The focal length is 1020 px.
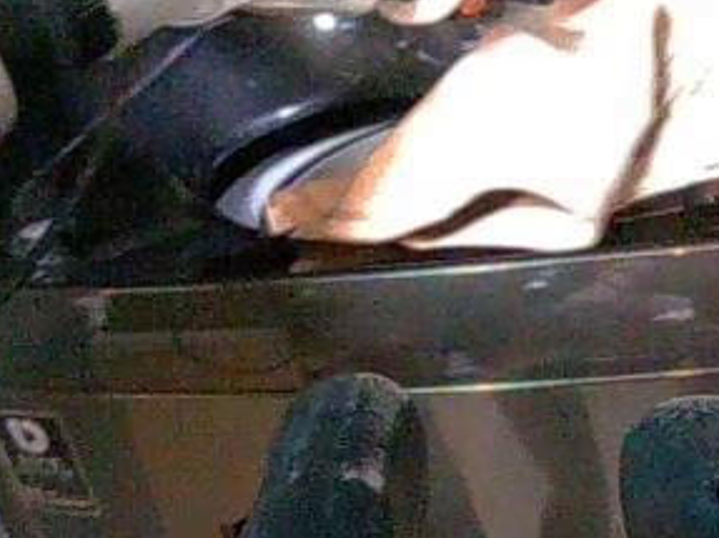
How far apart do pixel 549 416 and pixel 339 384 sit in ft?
1.024

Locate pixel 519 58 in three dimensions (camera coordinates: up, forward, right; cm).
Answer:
(8.6, 42.4, 6.6)

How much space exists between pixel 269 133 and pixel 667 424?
2.257ft

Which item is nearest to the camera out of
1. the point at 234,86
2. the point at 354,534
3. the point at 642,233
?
the point at 354,534

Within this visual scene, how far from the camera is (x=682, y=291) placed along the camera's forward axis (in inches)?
14.37

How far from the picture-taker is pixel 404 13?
1.309ft

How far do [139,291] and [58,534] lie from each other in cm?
15.2

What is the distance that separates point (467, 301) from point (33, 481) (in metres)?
0.244

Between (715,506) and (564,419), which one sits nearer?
(715,506)

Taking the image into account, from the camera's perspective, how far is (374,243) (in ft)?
1.430

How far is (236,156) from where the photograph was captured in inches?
29.39

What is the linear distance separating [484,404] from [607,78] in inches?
5.50

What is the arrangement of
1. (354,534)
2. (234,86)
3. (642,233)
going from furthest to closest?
(234,86)
(642,233)
(354,534)

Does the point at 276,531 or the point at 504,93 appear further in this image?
the point at 504,93

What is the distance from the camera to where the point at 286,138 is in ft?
2.537

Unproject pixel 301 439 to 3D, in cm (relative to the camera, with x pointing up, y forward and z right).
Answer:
(-1.5, 8.7, -0.5)

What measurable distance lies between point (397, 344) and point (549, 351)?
0.061 m

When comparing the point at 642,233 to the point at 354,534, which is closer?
the point at 354,534

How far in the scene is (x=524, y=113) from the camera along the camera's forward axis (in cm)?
41.6

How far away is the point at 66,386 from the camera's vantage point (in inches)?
18.26

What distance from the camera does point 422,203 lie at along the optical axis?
427 millimetres

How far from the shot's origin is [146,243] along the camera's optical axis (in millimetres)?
513

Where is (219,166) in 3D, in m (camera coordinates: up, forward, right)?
(0.070, 0.732, -0.096)
